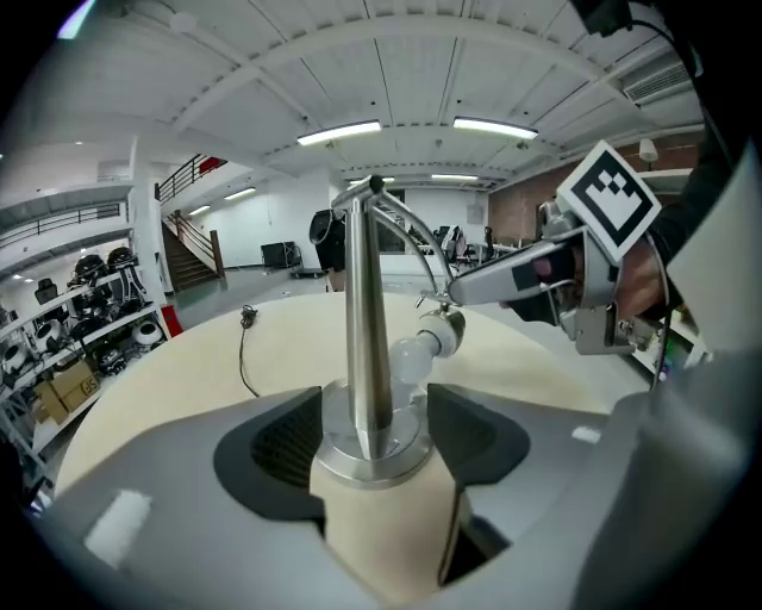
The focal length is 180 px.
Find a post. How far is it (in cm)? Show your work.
Position in the image: (366, 321)
Edges: (348, 330), (385, 327)
Size in pixels = sqrt((385 - 348)^2 + (330 - 327)^2) = 37 px
Physical size: about 2.9 cm
Distance = focal length * physical size / size in pixels = 180 * 2.9 / 37 = 14.1 cm
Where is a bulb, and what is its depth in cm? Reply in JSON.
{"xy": [411, 356], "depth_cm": 16.5}
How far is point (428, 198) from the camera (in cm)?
503.8
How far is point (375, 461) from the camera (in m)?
0.14
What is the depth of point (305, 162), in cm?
348.7
